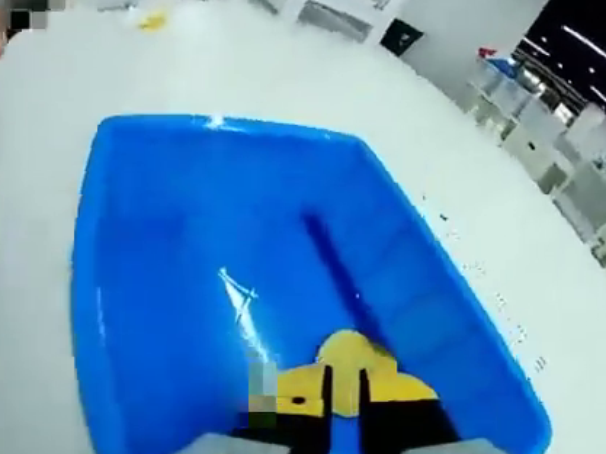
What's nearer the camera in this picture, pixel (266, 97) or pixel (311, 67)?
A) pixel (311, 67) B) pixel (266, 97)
B
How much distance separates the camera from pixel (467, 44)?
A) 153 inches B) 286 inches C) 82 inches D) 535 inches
C
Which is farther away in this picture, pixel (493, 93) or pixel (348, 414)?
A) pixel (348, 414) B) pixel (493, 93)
B
